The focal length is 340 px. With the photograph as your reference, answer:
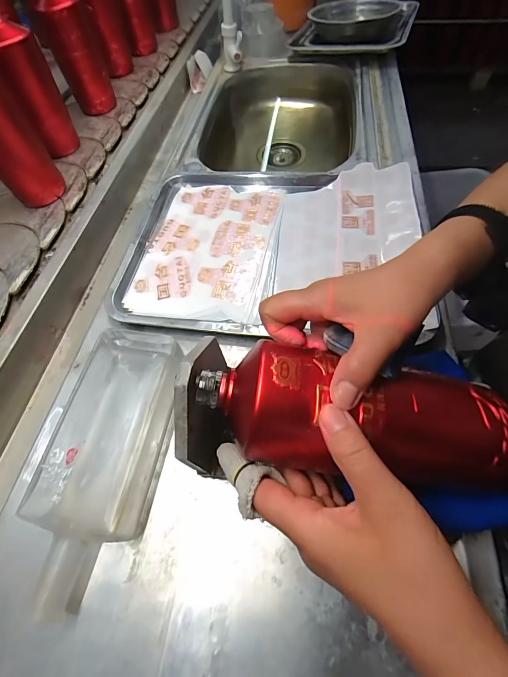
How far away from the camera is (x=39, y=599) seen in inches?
11.21

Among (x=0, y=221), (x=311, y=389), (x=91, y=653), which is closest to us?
(x=311, y=389)

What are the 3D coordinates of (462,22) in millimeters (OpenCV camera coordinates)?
(1246, -1886, 1774)

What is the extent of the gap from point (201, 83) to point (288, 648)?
1.006 meters

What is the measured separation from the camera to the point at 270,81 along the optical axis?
0.780 metres

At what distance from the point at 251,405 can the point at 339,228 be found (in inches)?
12.46

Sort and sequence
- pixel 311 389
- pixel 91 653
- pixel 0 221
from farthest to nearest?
1. pixel 0 221
2. pixel 91 653
3. pixel 311 389

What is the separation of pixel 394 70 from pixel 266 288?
2.099ft

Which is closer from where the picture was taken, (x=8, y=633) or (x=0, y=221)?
(x=8, y=633)

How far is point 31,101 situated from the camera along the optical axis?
0.466m

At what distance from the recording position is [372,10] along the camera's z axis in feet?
2.514

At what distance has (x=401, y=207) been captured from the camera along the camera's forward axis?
17.93 inches

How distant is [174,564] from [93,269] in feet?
1.248

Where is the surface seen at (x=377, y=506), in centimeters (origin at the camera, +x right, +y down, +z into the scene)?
(6.3, 8.2, 19.6)

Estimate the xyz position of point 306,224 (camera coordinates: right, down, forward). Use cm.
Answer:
(7.7, -17.1, 48.1)

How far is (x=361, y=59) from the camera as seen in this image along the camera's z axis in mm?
706

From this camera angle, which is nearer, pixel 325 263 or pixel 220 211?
pixel 325 263

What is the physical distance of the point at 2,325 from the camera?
0.408 m

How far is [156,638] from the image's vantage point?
304 mm

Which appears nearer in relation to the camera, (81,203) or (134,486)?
(134,486)

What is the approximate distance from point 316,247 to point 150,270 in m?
0.231

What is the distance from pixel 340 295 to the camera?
0.243 m

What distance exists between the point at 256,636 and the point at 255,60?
3.374ft
